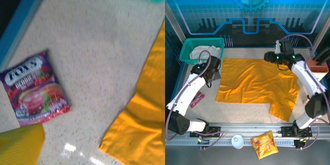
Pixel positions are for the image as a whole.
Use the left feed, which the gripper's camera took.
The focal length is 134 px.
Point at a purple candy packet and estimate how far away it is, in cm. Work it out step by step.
Location: (33, 87)
Endpoints: (22, 61), (48, 120)
Apparent size = √((48 - 22)² + (120 - 61)²) = 64 px
Real size ≈ 15.0 cm
Depth = focal length × real size / apparent size = 134 × 15.0 / 64 = 31.4 cm
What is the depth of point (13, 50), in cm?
33.9
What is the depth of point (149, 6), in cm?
31.2
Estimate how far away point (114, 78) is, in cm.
30.1
